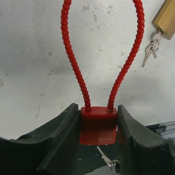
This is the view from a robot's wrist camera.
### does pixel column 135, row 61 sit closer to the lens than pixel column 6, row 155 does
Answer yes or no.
No.

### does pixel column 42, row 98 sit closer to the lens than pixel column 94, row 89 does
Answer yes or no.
Yes.

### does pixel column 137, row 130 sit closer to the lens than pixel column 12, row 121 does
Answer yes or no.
Yes.

